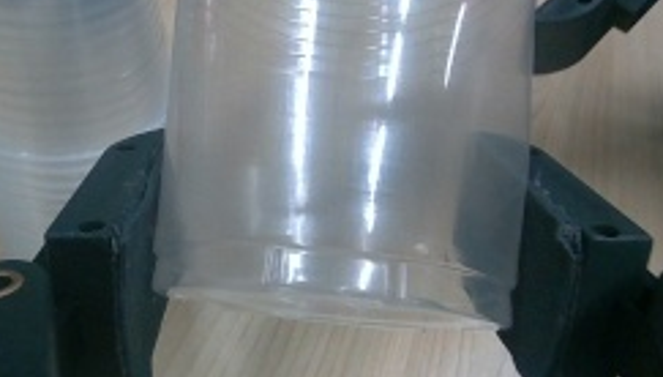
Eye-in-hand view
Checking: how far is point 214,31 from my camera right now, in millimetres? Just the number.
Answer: 82
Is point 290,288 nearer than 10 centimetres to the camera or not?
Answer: Yep.
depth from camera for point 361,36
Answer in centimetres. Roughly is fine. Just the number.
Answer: 8
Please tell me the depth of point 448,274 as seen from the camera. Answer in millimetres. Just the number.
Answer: 81
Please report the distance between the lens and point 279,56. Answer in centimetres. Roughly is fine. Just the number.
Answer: 8
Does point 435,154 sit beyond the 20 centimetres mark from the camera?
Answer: Nope.
